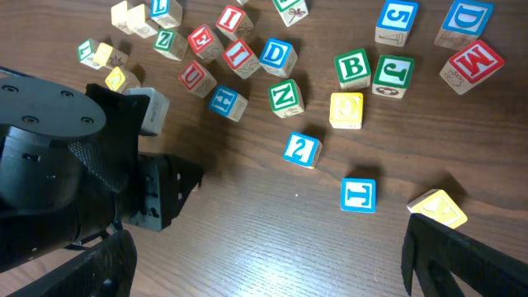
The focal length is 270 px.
As seen from the camera, a string stretched from the yellow cube at (433,205) to the gripper would run in which direction, left or right?
left
If the camera had to face the blue-edged cube at (358,188) squarely, which way would it rotate, left or right?
right
When passing the blue-faced cube at (303,147) over to the yellow cube at (433,205), does the object travel leftward in the photo?
no
Taking leftward in the camera view as positive, is the sideways position of the blue-edged cube at (358,188) minus that of the gripper positive or negative?
negative
Which has less clearance from the photo's bottom edge, the blue-faced cube at (303,147) or the yellow cube at (433,205)?
the yellow cube
